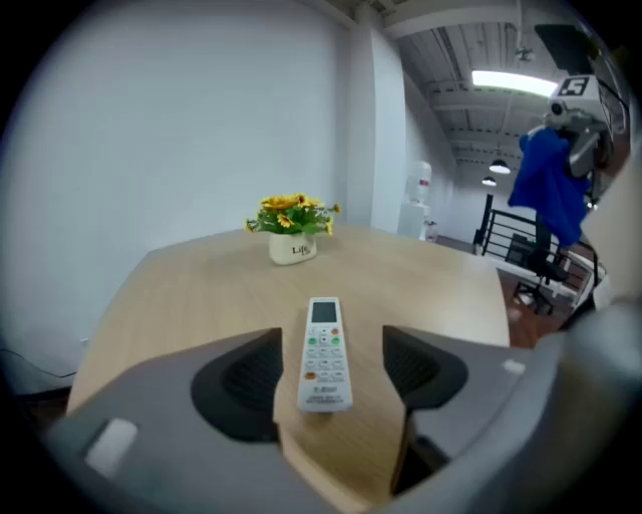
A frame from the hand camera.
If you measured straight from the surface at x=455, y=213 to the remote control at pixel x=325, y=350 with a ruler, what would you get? 437.3 cm
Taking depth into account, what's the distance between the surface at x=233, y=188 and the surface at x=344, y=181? 78.5 cm
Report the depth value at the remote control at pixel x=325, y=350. 13.3 cm
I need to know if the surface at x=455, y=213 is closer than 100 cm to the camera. no
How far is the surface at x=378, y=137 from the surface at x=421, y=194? 84.5 cm
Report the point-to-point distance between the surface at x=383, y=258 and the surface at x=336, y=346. 27.7 cm
